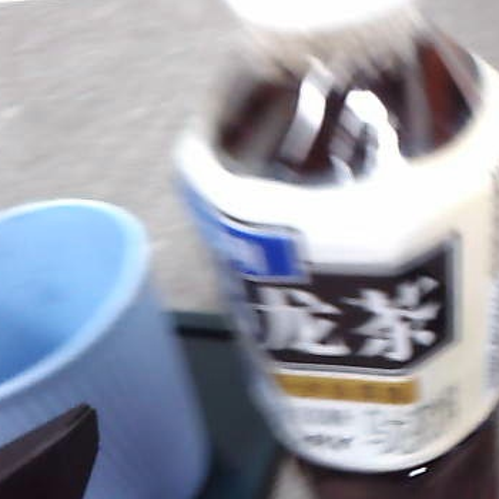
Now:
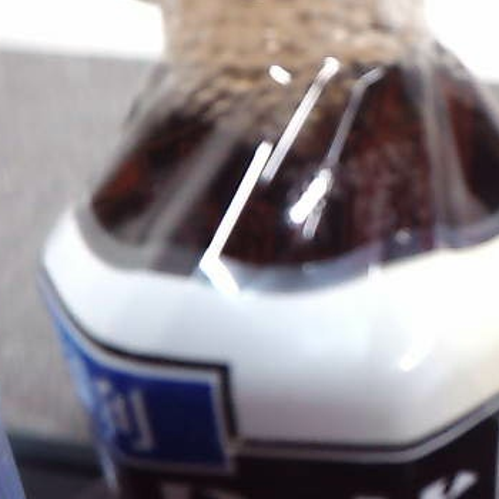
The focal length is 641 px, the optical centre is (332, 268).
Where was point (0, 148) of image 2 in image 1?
[129, 84]
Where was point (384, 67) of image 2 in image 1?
moved
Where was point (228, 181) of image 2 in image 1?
moved
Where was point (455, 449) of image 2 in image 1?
on the gripper
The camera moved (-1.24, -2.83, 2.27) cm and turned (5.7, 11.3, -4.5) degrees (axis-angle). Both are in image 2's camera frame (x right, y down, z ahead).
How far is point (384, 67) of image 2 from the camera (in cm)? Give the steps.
Same point in image 1: it moved, so can't triangulate
Depth ~ 5.9 cm
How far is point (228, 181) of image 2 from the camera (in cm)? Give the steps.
Same point in image 1: it moved, so can't triangulate
Depth ~ 5.6 cm
